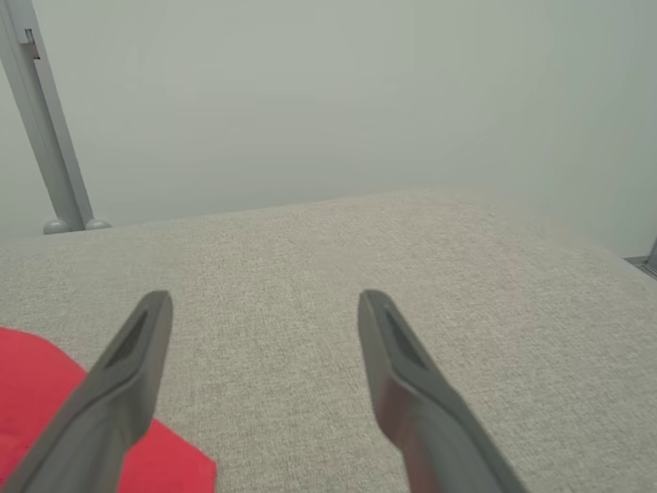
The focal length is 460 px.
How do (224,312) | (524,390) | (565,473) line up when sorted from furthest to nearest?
(224,312) → (524,390) → (565,473)

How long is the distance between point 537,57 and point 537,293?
1.663 feet

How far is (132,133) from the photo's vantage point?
0.60 m

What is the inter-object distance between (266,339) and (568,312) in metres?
0.18

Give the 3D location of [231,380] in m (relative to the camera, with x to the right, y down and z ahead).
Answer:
(-0.048, 0.066, 0.220)

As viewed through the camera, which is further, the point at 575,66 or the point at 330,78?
the point at 575,66

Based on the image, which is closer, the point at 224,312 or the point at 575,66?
the point at 224,312

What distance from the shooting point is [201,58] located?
0.58 meters

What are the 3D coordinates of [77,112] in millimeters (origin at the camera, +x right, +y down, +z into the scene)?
(-334, -181, 574)

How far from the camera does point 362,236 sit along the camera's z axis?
36.3 cm

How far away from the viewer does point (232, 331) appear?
25.2 cm

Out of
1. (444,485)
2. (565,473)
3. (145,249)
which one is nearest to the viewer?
(444,485)

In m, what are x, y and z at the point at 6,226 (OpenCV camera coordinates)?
(-0.492, -0.031, 0.635)

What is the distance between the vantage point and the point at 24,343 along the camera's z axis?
16.4 centimetres

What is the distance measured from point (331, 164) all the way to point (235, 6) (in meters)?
0.25

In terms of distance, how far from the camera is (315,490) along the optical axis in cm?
17.7

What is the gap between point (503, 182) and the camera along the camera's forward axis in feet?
2.56

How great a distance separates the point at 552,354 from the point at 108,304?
9.90 inches

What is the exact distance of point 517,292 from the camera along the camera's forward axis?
11.96 inches

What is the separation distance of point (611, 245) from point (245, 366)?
86.3 centimetres

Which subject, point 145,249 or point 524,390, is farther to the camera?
point 145,249

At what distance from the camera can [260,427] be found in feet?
0.65

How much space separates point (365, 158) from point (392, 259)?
403 mm
